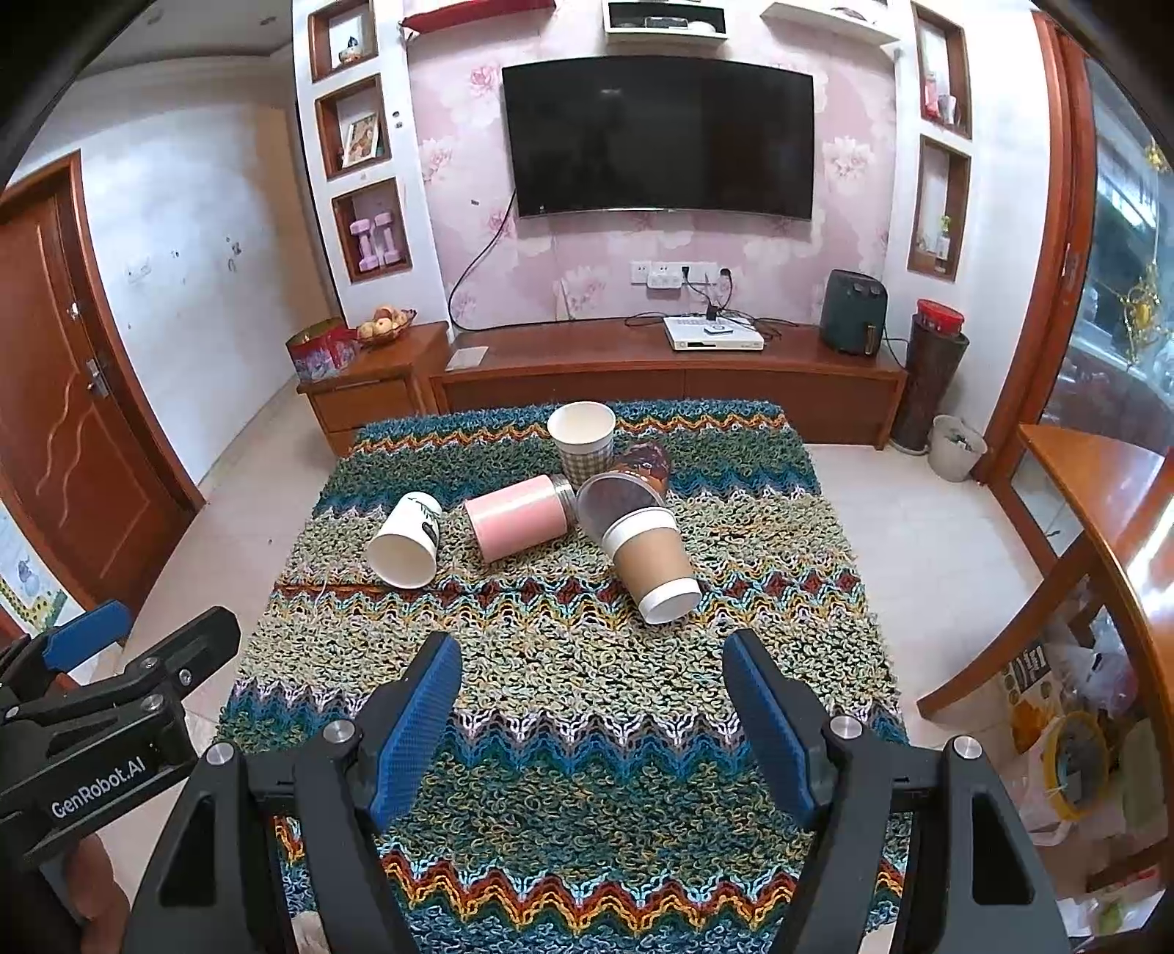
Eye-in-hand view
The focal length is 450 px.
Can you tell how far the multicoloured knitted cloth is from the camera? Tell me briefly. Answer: From the lens, the multicoloured knitted cloth is about 27.9 cm away.
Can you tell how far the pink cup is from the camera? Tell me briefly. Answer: From the lens, the pink cup is about 42.3 cm away.
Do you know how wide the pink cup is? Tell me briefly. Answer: The breadth of the pink cup is about 6.2 cm.
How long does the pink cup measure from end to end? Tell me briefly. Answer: The true length of the pink cup, not its pixel size, is 9.9 cm.
